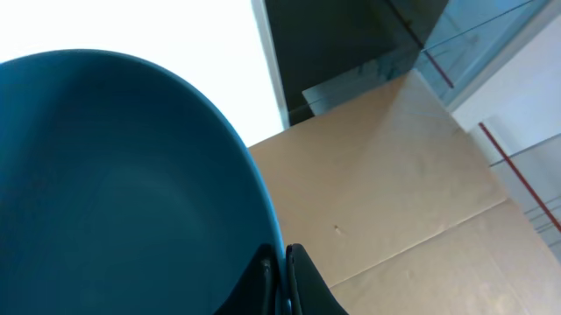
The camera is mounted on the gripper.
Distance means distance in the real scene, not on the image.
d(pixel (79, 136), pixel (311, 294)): 5.8 inches
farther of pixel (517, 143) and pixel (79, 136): Pixel (517, 143)
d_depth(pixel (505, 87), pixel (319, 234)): 36.1 inches
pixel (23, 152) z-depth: 5.6 inches
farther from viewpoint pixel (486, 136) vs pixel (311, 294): Pixel (486, 136)
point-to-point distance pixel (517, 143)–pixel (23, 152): 120.5 inches
